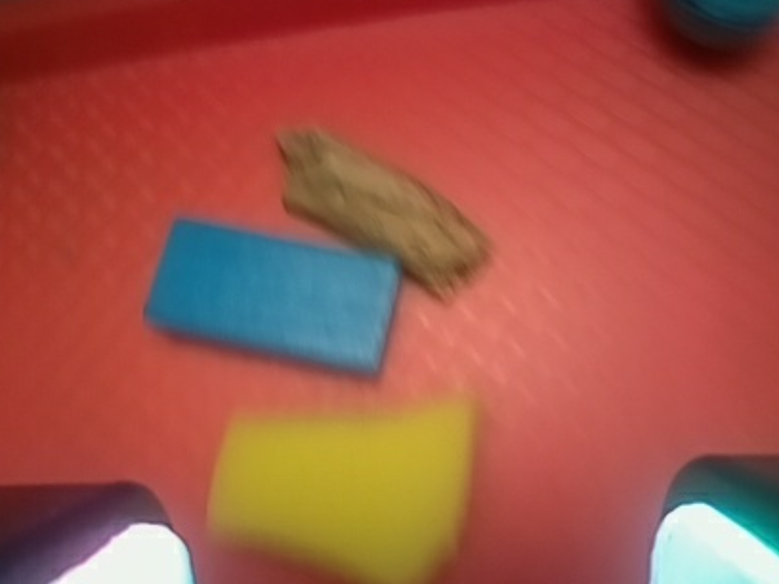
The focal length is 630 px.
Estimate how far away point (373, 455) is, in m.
0.138
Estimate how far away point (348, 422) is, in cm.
14.2
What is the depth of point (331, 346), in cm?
15.5
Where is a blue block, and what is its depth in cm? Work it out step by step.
Position in the image: (249, 289)
Edge pixels: (159, 269), (391, 318)
Size in the image = √((391 − 159)² + (318 − 269)²) = 237 px
Physical size ≈ 6.1 cm
Distance from the camera = focal length × physical size / size in the image = 630 × 6.1 / 237 = 16.2 cm
